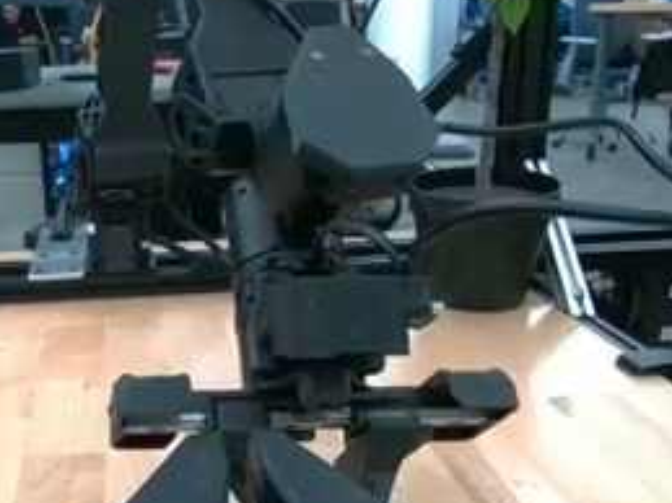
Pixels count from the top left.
[request] I want to know how far the surface at (x=133, y=213) is from the camera. A rough figure will do.
[reply] 75 cm
[request] I'm trying to figure out if the surface at (x=310, y=151) or the surface at (x=149, y=68) is closer to the camera. Which?
[reply] the surface at (x=310, y=151)
[request] What's the spatial distance between the surface at (x=133, y=213) and the surface at (x=149, y=68)? A rough figure will do.
[reply] 14 cm
[request] Is it the surface at (x=193, y=356) or the surface at (x=489, y=94) that's farther from the camera?
[reply] the surface at (x=489, y=94)
[request] is the surface at (x=507, y=247) further away than 50 cm from cam
Reply YES or NO.
[reply] YES
[request] Can you tell how far the surface at (x=35, y=79) is from the camera? A rough figure will do.
[reply] 114 cm
[request] Not the pixel distance, the real one: how far is the surface at (x=507, y=247) from the surface at (x=193, y=356)? A rough figure will do.
[reply] 27 cm
[request] How far are the surface at (x=310, y=151) and the surface at (x=35, y=79) from each other? A rough figure will do.
[reply] 92 cm
